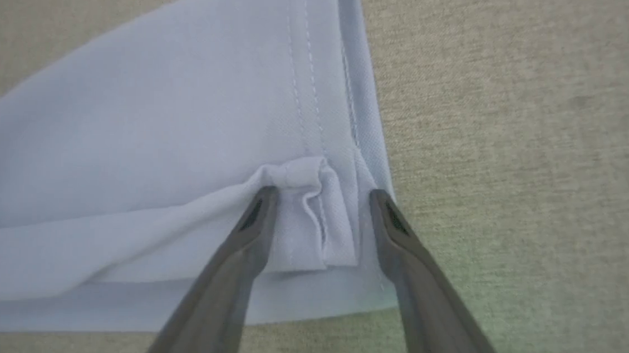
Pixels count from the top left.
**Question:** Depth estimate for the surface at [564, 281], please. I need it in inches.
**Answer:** 3.3 inches from the camera.

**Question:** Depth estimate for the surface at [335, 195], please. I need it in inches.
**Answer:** 4.1 inches from the camera.

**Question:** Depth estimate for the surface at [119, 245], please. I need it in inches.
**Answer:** 5.0 inches from the camera.

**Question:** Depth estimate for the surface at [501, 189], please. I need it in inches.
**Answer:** 3.6 inches from the camera.

